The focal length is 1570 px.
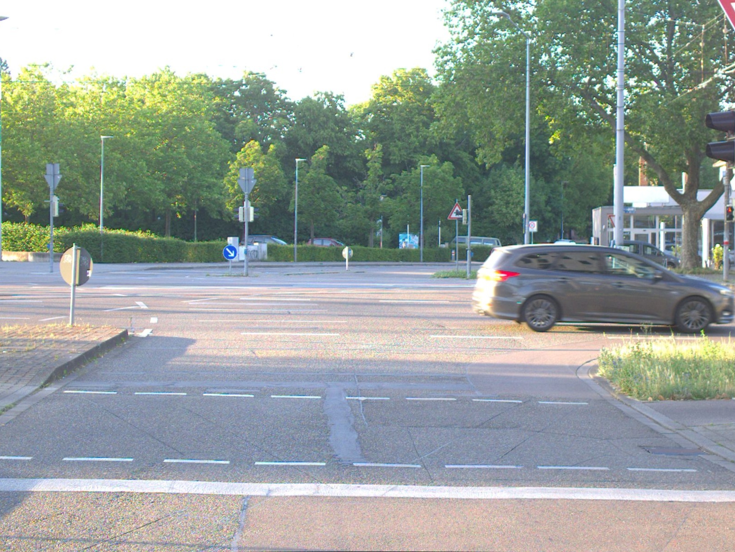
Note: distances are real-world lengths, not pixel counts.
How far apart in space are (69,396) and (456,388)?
4261mm

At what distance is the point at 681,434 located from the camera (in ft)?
46.1

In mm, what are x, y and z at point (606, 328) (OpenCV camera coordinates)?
(4182, 913, 27532)

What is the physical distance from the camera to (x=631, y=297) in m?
26.7

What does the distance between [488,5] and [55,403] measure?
53.4 meters

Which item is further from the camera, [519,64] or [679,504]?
[519,64]

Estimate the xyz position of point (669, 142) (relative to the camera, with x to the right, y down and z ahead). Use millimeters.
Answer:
(12093, -5295, 62967)

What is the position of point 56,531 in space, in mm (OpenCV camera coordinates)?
(-1724, 1405, 8721)

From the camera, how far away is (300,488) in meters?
10.3

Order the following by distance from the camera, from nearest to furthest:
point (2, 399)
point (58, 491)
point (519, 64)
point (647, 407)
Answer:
point (58, 491)
point (2, 399)
point (647, 407)
point (519, 64)

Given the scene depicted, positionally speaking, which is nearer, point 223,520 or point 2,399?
point 223,520

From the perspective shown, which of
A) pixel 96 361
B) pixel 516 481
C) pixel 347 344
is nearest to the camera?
pixel 516 481

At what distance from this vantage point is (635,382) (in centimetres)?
1711

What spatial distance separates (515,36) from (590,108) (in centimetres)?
492

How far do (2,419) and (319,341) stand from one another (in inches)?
412

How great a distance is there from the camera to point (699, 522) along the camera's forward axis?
930 cm

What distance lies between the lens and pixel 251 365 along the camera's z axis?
1937 cm

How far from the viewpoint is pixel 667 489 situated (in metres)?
10.7

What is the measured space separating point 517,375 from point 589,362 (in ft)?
8.18

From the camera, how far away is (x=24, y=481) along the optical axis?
10.3 meters

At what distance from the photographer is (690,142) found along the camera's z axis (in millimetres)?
63128

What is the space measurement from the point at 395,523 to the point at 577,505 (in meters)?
1.30

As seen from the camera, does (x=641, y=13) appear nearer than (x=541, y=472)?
No
